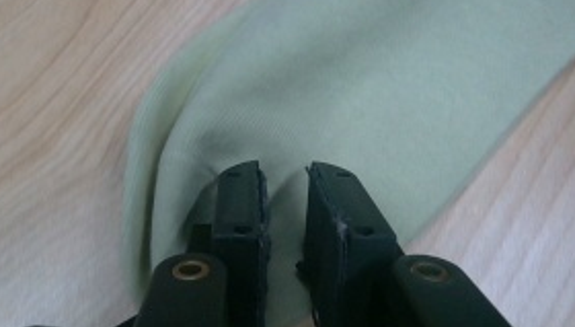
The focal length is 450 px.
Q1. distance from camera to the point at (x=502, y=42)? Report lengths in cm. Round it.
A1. roughly 12cm

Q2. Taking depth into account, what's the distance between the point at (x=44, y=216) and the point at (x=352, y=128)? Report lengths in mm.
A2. roughly 82mm

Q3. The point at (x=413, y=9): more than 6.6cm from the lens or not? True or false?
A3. true

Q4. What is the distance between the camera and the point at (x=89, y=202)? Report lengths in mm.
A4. roughly 113mm

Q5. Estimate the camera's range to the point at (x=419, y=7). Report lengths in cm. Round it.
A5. roughly 13cm

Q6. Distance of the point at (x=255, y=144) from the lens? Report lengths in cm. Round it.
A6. roughly 10cm

